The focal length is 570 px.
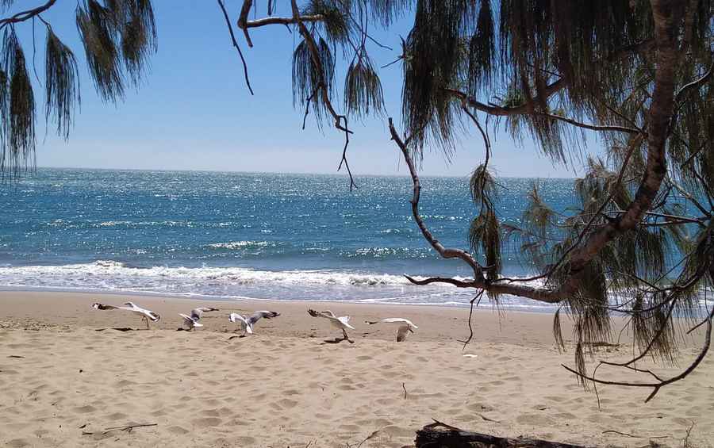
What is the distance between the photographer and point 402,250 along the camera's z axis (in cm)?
2219

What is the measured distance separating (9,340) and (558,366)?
6165 millimetres

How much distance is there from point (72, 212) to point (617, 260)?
129 ft

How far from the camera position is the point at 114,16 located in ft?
6.68

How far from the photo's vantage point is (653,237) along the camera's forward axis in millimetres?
2283

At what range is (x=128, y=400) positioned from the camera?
15.0 feet

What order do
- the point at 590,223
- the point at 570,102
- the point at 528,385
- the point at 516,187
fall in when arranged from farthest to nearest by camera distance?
the point at 528,385 > the point at 516,187 > the point at 570,102 > the point at 590,223

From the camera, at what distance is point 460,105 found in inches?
83.7

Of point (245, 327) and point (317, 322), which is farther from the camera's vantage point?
point (317, 322)

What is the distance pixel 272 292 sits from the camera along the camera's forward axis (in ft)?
41.6

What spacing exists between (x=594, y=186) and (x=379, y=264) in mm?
16245

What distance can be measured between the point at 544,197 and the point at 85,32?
83.1 inches

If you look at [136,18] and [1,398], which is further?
[1,398]

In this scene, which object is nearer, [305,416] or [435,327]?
[305,416]

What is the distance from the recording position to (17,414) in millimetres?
4156

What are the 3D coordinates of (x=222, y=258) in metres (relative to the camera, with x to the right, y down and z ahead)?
(-4.71, 1.22, 19.86)

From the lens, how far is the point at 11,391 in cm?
465

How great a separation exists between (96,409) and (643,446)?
391 cm

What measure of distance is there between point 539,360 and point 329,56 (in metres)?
5.32

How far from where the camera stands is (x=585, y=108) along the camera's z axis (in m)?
1.91

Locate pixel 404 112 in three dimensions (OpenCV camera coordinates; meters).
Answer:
(0.17, -0.40, 2.02)

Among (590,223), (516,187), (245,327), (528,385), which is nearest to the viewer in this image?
(590,223)

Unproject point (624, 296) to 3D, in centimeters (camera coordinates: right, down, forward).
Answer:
(109, 29, 231)
